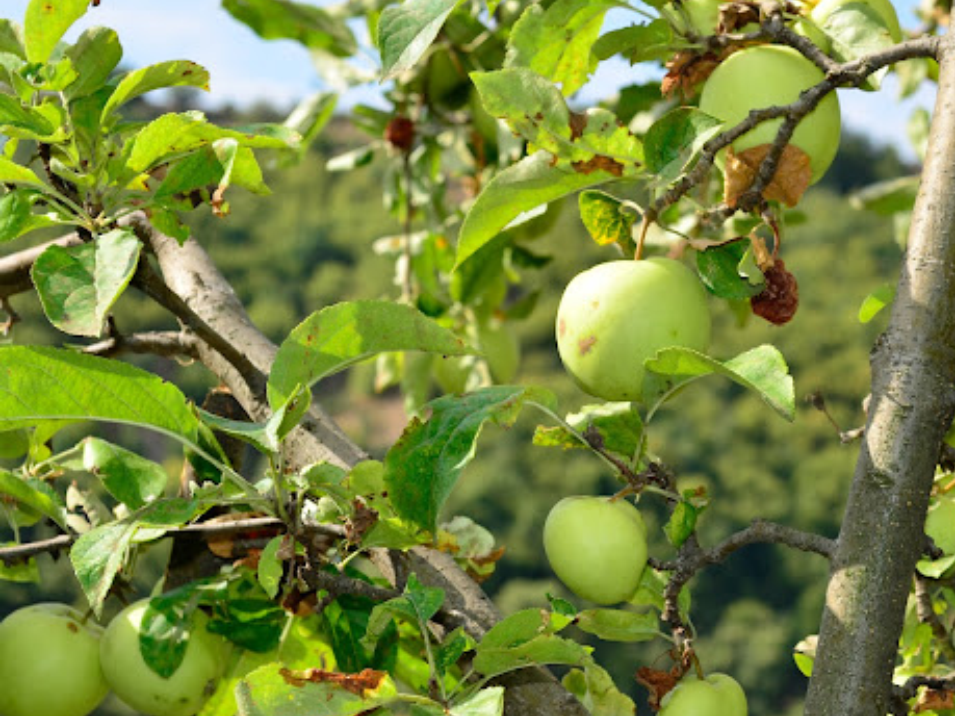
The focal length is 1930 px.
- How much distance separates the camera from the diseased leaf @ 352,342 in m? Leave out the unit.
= 0.807
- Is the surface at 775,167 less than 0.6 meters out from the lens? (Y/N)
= N
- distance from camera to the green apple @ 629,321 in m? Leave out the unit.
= 0.819
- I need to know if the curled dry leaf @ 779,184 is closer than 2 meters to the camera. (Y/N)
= Y
